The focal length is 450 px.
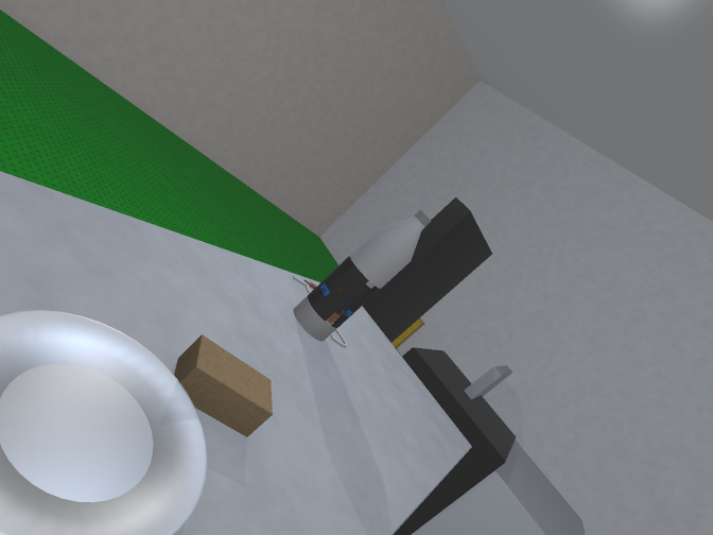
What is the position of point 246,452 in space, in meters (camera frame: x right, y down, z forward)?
(-0.117, 0.194, 0.468)

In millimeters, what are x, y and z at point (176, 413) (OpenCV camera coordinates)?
(-167, 134, 410)

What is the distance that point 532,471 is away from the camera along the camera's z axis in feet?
7.143

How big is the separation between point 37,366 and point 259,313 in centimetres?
41.2

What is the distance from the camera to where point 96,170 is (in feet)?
7.109

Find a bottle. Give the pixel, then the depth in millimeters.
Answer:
(360, 276), 828 millimeters

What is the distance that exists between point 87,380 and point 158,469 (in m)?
0.095

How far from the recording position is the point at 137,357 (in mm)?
420

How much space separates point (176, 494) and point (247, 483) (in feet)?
0.336

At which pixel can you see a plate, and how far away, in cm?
[63,429], 32.2 cm

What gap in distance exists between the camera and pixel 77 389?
0.356 meters

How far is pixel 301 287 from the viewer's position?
1034 millimetres

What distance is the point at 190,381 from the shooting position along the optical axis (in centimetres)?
44.0

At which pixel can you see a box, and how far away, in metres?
(225, 386), 0.452 metres

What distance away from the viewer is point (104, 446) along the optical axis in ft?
1.110

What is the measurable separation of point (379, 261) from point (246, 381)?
396mm

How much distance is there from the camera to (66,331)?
0.377 meters
